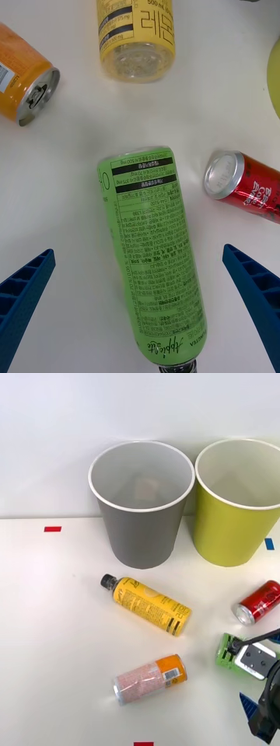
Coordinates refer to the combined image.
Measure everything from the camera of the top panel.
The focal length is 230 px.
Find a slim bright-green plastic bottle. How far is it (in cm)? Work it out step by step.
Pixel: (154, 256)
Edge pixels: (120, 271), (193, 256)
Size in pixels = sqrt((193 - 120)**2 + (271 - 256)**2) = 75 px
Physical size ~ 5.7 cm
Depth = focal length * physical size / size in pixels = 230 * 5.7 / 75 = 17.5 cm
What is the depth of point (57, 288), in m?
0.20
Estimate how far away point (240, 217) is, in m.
0.27
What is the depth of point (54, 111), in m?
0.20
